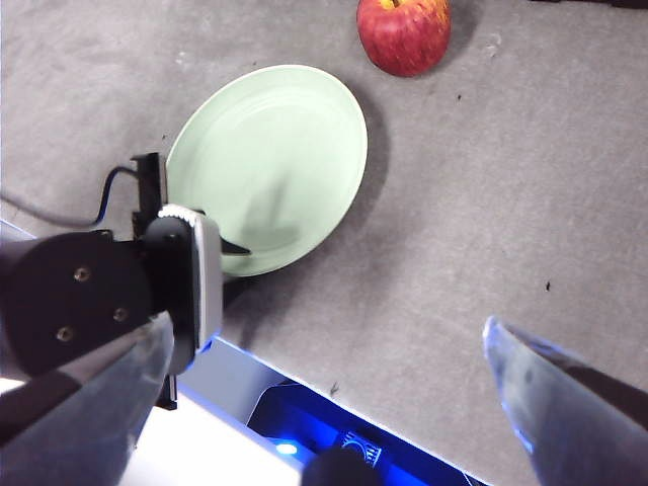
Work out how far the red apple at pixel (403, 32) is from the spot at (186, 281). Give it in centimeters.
around 24.2 cm
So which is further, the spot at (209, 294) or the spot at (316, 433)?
the spot at (316, 433)
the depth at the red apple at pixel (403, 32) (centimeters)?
around 33.9 cm
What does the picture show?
A robot's wrist view of a grey surface with a pale green plate, a red apple and a black robotic arm part reaching over the plate's edge.
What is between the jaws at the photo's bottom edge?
Nothing is held
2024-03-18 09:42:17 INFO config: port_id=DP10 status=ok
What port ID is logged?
DP10
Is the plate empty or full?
Empty
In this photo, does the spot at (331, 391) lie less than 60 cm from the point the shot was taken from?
yep
